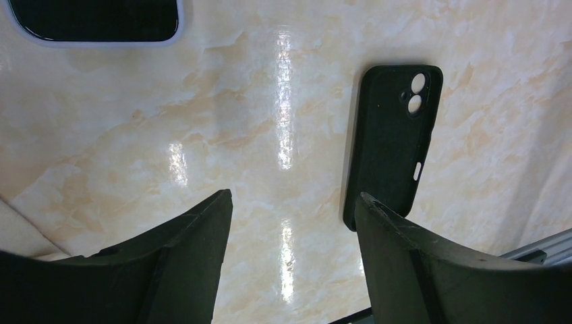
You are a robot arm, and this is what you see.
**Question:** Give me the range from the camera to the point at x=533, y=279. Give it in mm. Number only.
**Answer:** 42

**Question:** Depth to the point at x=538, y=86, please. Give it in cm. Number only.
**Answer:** 31.1

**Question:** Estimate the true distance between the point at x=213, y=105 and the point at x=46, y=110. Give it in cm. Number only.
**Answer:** 8.9

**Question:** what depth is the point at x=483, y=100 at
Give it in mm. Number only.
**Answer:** 287

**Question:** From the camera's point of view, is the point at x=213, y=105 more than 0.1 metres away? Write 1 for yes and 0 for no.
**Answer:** 1

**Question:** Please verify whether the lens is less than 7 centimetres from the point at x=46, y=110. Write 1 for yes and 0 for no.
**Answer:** 0

